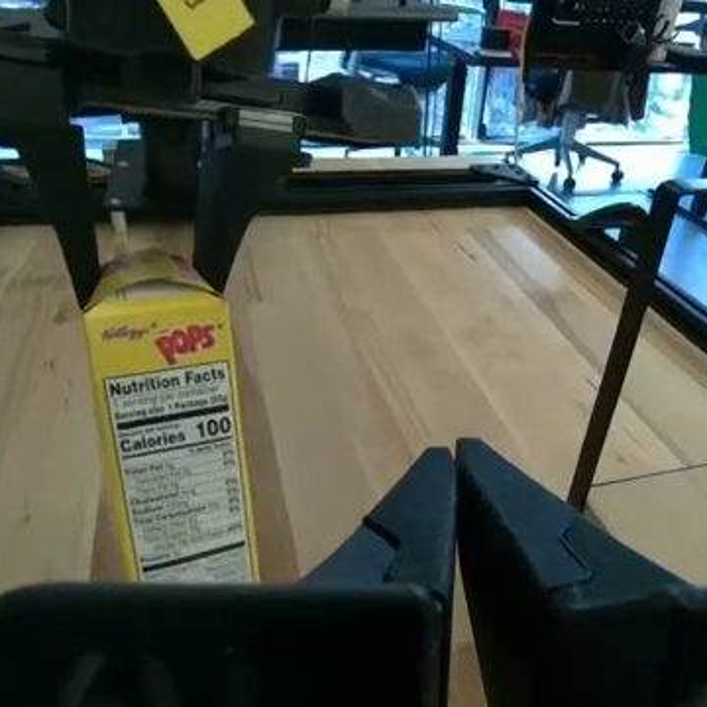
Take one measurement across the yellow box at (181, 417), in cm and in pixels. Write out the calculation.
True size: about 4.1 cm
Opposite edges: (99, 428), (238, 410)
Size in pixels = sqrt((238 - 99)^2 + (428 - 410)^2) = 140 px
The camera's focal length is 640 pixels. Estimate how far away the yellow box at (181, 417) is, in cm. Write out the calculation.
Distance = focal length * true size / size in pixels = 640 * 4.1 / 140 = 18.7 cm
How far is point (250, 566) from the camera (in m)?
0.22
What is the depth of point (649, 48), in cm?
229.3
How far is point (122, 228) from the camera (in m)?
0.56
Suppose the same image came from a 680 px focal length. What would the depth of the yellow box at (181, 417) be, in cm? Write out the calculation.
Distance = focal length * true size / size in pixels = 680 * 4.1 / 140 = 19.9 cm
